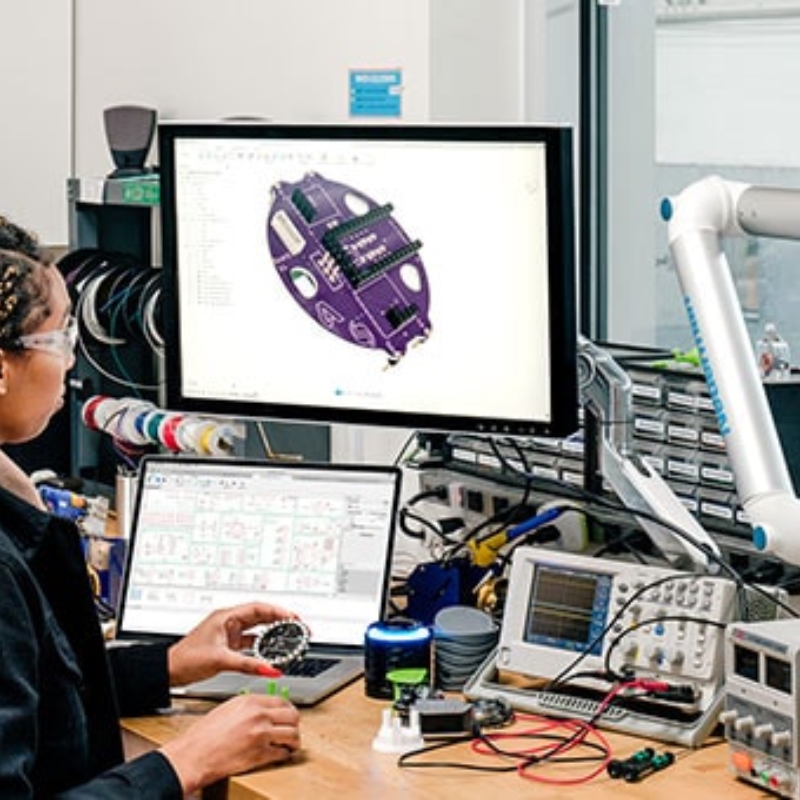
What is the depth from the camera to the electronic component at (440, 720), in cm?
212.7
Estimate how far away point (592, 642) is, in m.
2.227
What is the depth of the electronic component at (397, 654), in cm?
227.3
